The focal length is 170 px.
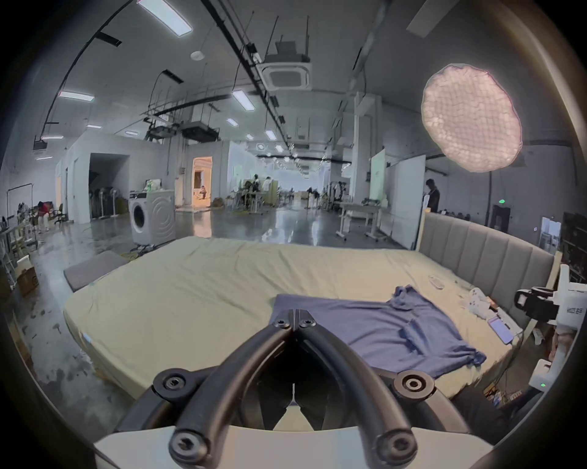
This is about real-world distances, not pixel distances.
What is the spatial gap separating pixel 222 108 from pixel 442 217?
332.58 inches

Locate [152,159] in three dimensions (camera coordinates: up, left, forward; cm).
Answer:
(310.8, 577.2, 510.3)

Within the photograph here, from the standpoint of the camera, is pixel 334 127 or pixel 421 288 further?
pixel 334 127

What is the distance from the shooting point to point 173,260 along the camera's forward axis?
81.3 cm

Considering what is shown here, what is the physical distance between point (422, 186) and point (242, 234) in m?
3.471

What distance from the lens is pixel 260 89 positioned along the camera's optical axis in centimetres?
351.2

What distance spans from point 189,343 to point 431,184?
5.130 metres

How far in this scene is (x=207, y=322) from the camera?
44.5 centimetres

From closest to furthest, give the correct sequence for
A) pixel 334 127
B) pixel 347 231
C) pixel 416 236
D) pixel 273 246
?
pixel 273 246
pixel 416 236
pixel 347 231
pixel 334 127

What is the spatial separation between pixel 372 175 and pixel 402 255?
394.1 centimetres

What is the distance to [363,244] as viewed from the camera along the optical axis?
316.6 centimetres

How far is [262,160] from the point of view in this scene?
7.216 m

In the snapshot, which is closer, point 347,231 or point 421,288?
point 421,288

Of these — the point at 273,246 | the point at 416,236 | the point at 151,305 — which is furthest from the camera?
the point at 416,236

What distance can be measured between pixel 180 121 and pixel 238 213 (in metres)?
5.029

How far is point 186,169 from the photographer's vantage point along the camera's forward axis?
6571 mm

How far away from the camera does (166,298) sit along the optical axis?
1.661 feet

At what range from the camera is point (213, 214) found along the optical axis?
5396 millimetres

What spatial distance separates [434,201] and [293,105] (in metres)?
6.820

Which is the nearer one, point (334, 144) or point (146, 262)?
point (146, 262)

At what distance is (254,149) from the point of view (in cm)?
724.1

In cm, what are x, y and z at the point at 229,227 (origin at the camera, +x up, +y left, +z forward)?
(19.5, 150.6, 390.5)

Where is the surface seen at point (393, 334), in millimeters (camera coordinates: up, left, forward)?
(-311, -310, 429)
